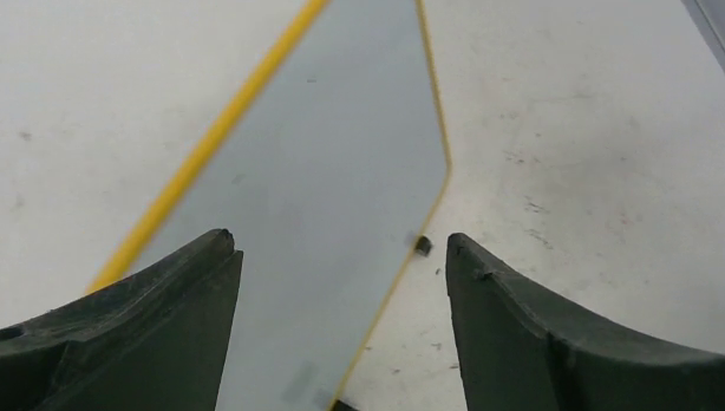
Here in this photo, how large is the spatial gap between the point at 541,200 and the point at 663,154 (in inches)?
7.14

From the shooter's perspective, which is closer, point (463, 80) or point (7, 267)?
point (7, 267)

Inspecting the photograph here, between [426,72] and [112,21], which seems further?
[112,21]

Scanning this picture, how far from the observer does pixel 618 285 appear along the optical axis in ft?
1.749

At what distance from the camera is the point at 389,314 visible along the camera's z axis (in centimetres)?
46.9

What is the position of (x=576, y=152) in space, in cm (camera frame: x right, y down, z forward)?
(23.8, -5.9, 56.6)

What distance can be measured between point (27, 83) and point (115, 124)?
86mm

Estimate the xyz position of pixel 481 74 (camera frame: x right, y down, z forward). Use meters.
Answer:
(0.133, -0.146, 0.566)

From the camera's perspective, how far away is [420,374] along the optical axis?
461mm

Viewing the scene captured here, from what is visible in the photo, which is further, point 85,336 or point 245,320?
point 245,320

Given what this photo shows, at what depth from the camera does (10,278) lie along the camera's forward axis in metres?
0.405

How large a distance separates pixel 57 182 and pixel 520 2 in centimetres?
53.6

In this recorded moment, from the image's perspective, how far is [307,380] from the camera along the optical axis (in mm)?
369

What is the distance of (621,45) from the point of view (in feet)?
2.062

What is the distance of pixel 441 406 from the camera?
1.500 feet

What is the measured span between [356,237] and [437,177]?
136 millimetres

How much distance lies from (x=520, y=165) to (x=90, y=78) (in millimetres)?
435

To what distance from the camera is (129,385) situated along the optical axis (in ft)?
0.264

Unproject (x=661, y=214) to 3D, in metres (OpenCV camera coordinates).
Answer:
(0.335, 0.010, 0.572)

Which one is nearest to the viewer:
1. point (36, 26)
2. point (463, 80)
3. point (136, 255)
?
point (136, 255)

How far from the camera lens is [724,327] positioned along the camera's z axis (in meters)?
0.550

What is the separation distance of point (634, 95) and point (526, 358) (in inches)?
24.94

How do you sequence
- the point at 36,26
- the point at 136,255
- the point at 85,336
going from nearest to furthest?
the point at 85,336 < the point at 136,255 < the point at 36,26
